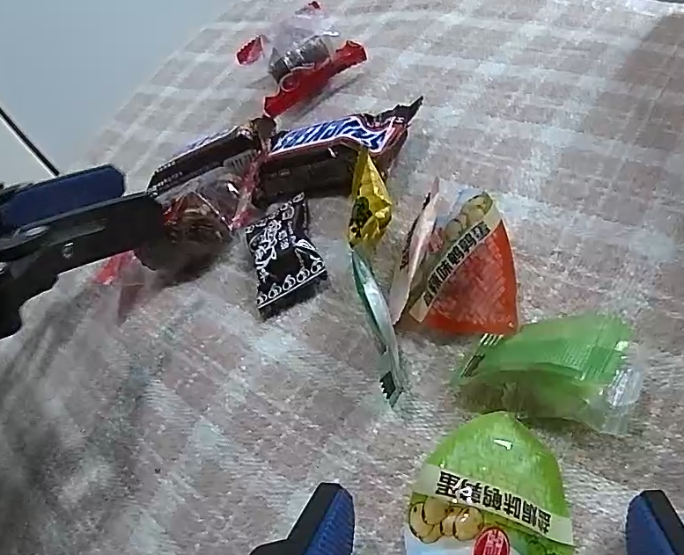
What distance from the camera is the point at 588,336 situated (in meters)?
0.12

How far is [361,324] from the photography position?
6.72 inches

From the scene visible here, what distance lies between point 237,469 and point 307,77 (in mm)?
183

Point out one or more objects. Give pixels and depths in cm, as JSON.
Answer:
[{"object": "crumpled translucent green pouch", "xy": [553, 367], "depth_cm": 11.6}, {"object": "orange triangular pack", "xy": [469, 274], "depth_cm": 14.3}]

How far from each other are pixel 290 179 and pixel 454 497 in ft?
0.49

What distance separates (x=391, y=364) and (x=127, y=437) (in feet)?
0.36

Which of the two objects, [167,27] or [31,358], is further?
[167,27]

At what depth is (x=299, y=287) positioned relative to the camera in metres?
0.19

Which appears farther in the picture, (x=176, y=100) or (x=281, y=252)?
(x=176, y=100)

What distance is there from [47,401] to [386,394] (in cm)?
17.5

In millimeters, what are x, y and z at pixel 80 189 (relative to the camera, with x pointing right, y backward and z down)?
(-119, -222, -42)

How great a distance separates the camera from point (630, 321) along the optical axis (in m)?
0.13

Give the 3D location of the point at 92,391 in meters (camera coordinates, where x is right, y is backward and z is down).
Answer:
(-0.109, -0.212, 0.043)

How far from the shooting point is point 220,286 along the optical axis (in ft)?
0.69

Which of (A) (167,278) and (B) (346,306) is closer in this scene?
(B) (346,306)

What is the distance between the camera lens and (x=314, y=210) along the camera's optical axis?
8.42 inches

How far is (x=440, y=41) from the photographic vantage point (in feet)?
0.84

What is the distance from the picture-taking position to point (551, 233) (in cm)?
16.1
